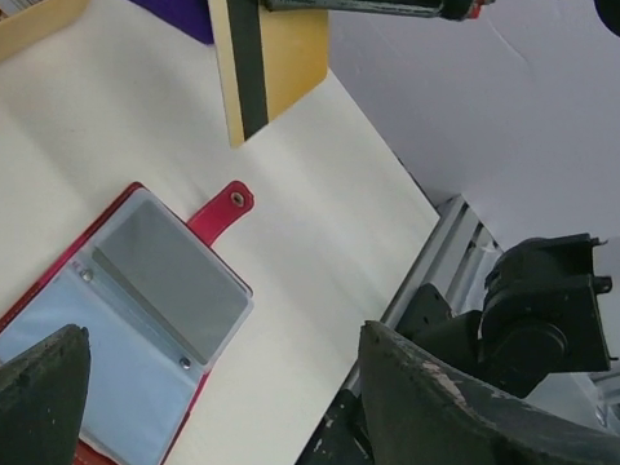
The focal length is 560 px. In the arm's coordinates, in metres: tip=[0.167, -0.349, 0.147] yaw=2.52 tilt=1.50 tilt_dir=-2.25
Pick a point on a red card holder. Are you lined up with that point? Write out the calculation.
Red card holder: pixel (226, 207)
Where the gripper would land if lowered vertically: (36, 454)
Gap right in the image ≈ 0.083 m
Gap up in the image ≈ 0.161 m
Image right, in the arm's axes = (cos(yaw), sin(yaw)) = (cos(2.52), sin(2.52)) = (-0.813, 0.582)
Image up, in the arm's axes = (-sin(yaw), cos(yaw)) = (-0.582, -0.813)
Move = gap right * image right + gap up * image up = 0.083 * (-0.813, 0.582) + 0.161 * (-0.582, -0.813) = (-0.161, -0.083) m
New position = tip + move = (0.167, -0.349) + (-0.161, -0.083) = (0.006, -0.432) m
Distance to move = sqrt((-0.161)^2 + (-0.083)^2) = 0.181 m
Lined up (within 0.02 m)? 0.181 >= 0.02, so no
